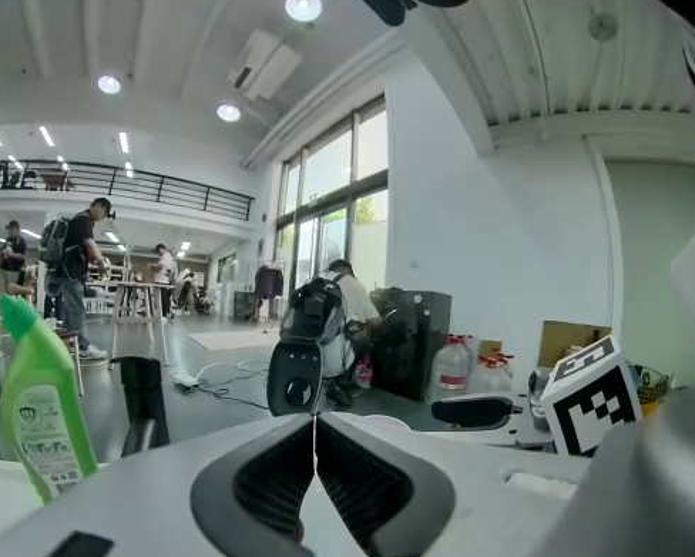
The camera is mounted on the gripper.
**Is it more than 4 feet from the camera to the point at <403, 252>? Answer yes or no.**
yes

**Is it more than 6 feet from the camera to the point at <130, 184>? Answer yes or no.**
yes

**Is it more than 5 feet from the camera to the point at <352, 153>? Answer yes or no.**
yes

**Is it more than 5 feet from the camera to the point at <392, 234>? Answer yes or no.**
yes

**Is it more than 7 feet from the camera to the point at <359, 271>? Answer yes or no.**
yes

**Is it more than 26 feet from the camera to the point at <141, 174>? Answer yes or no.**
no

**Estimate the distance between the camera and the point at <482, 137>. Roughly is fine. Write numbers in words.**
six feet

